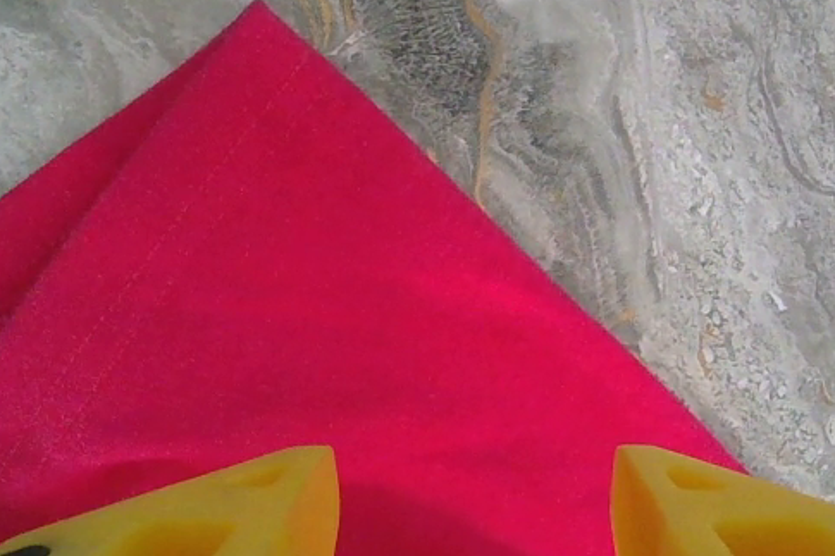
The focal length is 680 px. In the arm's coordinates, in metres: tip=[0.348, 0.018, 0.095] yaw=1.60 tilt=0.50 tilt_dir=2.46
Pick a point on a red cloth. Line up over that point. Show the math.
Red cloth: pixel (240, 276)
Spot straight below the gripper: (373, 358)
Offset right in the picture ≈ -0.029 m
Offset up in the picture ≈ 0.021 m
Picture right, in the arm's axes = (cos(yaw), sin(yaw)) = (cos(1.60), sin(1.60)) = (-0.029, 1.000)
Picture up, in the arm's axes = (-sin(yaw), cos(yaw)) = (-1.000, -0.029)
Move = offset right * picture right + offset up * picture up = -0.029 * (-0.029, 1.000) + 0.021 * (-1.000, -0.029) = (-0.020, -0.030) m
Target = tip + move = (0.348, 0.018) + (-0.020, -0.030) = (0.328, -0.012) m
Length of the move = sqrt((-0.020)^2 + (-0.030)^2) = 0.036 m
Lined up before moving (within 0.02 m)? 0.036 >= 0.02, so no
